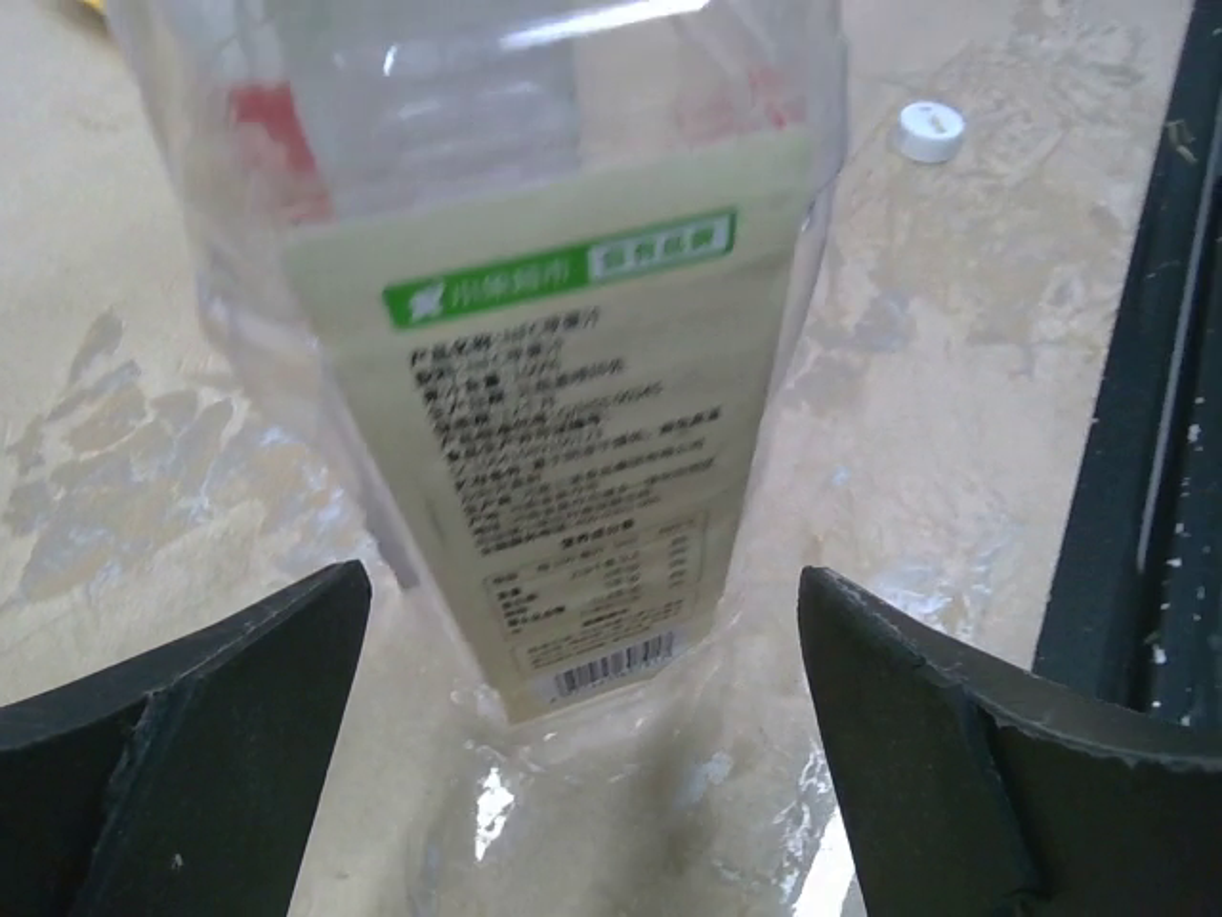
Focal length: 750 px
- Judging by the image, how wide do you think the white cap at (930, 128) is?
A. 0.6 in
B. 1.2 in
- B.
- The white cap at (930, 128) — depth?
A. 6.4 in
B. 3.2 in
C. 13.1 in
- C.
